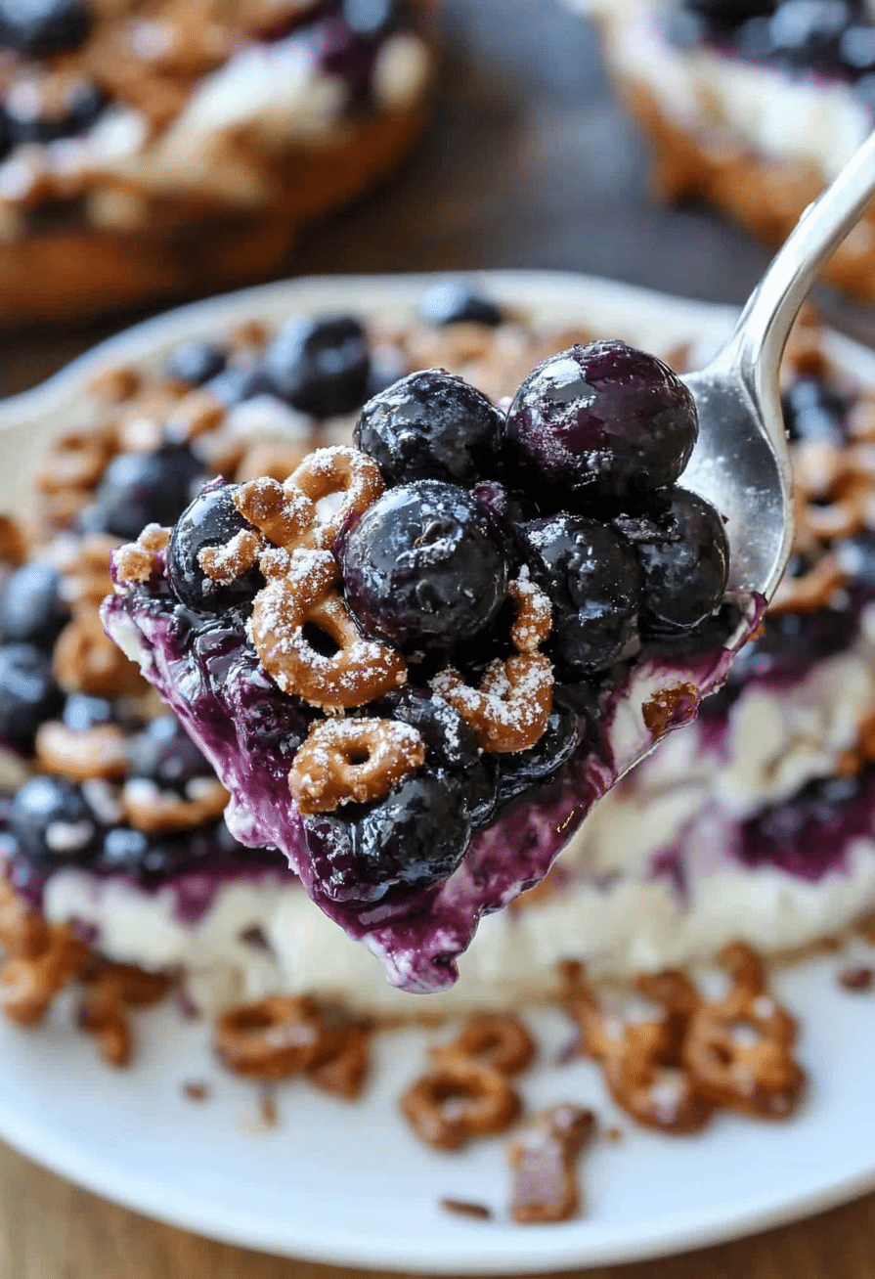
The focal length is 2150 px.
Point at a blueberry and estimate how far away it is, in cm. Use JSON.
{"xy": [601, 423], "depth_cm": 17.8}
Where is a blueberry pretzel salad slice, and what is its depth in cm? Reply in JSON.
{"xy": [440, 639], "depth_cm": 17.2}
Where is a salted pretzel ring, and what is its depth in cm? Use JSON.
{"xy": [745, 1043], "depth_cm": 23.0}
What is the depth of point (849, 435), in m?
0.266
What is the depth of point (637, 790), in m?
0.240
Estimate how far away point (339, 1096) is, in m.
0.232
